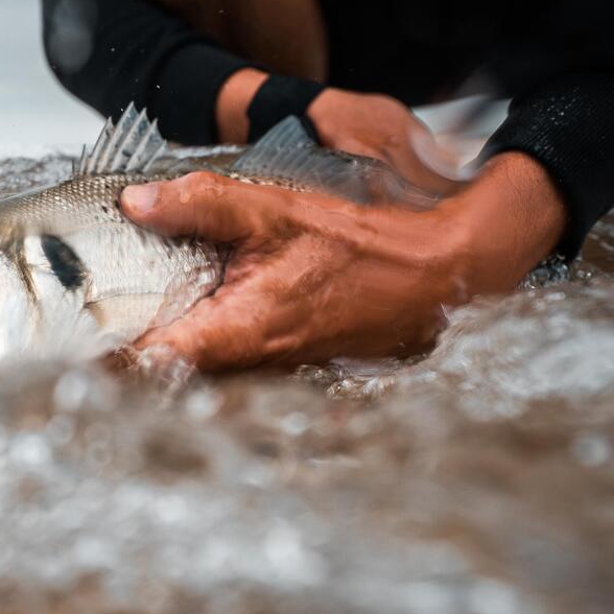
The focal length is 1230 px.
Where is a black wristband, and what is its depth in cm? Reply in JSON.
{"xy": [281, 104], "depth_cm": 62.0}
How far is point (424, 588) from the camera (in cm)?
29.1
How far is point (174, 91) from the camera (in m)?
0.679
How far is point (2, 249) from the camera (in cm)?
42.8
